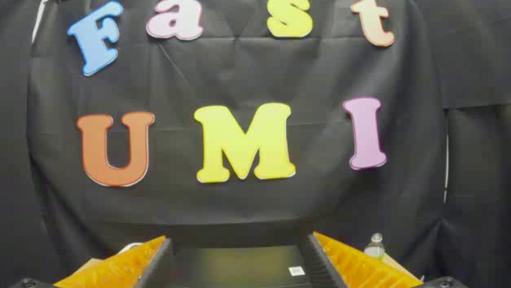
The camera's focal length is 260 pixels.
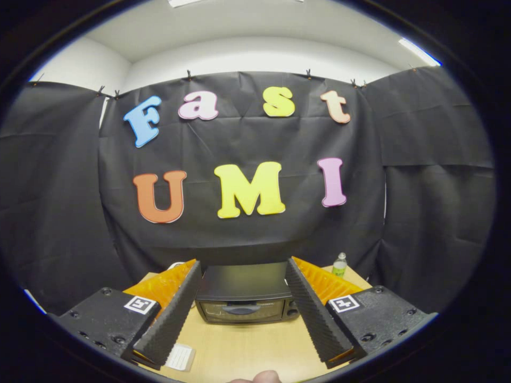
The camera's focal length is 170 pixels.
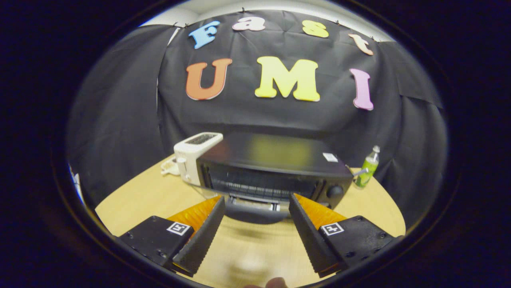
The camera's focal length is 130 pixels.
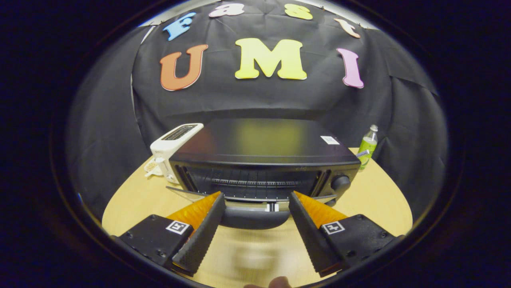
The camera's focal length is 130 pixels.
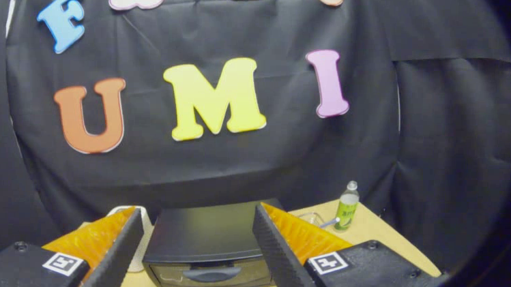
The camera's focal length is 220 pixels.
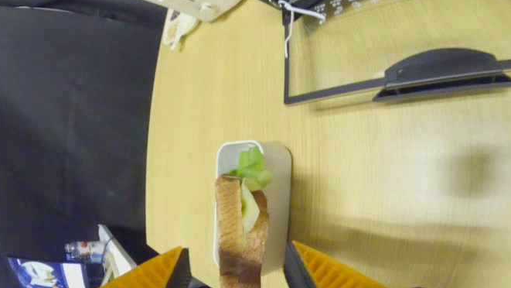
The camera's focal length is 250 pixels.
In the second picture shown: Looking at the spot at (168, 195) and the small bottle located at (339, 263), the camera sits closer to the small bottle located at (339, 263).
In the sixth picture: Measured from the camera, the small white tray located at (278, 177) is 238mm away.
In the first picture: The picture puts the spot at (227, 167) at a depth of 918mm.
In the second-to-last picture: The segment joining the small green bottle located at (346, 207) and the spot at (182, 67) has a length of 804mm.
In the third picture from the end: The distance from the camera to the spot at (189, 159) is 179mm.
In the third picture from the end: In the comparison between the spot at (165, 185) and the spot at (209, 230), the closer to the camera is the spot at (209, 230).
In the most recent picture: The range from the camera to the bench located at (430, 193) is 158mm.
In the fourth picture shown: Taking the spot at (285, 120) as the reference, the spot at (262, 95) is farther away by 215mm.
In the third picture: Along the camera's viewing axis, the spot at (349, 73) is 517mm out.
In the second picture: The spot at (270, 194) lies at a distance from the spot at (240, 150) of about 323mm.
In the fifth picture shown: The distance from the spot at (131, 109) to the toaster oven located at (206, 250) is 628mm.
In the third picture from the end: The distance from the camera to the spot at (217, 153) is 194mm.
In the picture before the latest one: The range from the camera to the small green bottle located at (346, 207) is 613mm.
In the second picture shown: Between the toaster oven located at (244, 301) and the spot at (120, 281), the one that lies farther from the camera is the spot at (120, 281).
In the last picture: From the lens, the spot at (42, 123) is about 629mm away.
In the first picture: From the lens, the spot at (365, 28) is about 994mm away.
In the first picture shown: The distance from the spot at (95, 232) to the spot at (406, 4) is 1904mm.
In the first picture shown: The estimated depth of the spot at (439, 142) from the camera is 974mm.
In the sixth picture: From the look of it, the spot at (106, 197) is 864mm from the camera.
